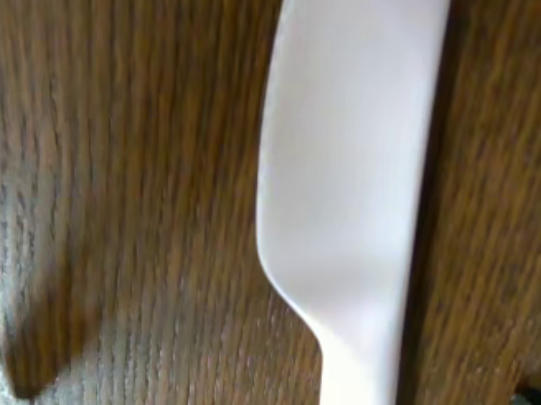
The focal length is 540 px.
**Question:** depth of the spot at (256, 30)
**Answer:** The camera is 0.070 m from the spot at (256, 30).

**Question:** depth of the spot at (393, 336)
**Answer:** The camera is 0.087 m from the spot at (393, 336).

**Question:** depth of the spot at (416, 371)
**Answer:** The camera is 0.092 m from the spot at (416, 371).

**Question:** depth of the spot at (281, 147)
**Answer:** The camera is 0.074 m from the spot at (281, 147).

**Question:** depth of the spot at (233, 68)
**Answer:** The camera is 0.072 m from the spot at (233, 68).

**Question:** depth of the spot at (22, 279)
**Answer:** The camera is 0.087 m from the spot at (22, 279).

